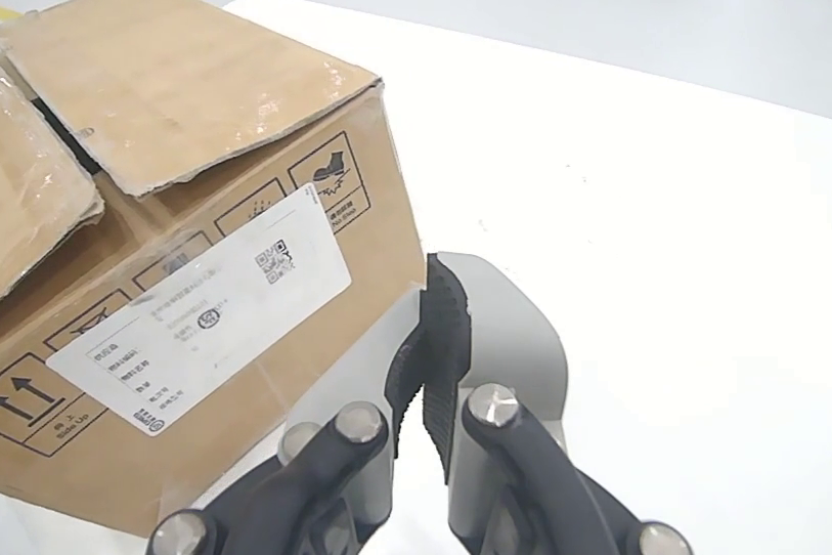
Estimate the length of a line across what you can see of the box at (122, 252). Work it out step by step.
Physical span ≈ 28.4 cm
Endpoints: (37, 504), (207, 5)
Span in pixels = √((207 - 37)² + (504 - 5)²) = 527 px
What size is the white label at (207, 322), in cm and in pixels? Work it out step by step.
Physical span ≈ 12.7 cm
Endpoints: (97, 399), (334, 236)
Span in pixels = √((334 - 97)² + (399 - 236)²) = 288 px
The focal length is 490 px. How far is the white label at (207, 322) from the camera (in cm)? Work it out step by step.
Distance from the camera = focal length · physical span / span in pixels = 490 · 12.7 / 288 = 21.6 cm
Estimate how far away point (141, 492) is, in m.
0.257
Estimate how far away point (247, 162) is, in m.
0.205
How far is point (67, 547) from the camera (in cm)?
28.8
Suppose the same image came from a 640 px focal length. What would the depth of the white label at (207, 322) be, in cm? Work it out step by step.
Distance from the camera = focal length · physical span / span in pixels = 640 · 12.7 / 288 = 28.2 cm
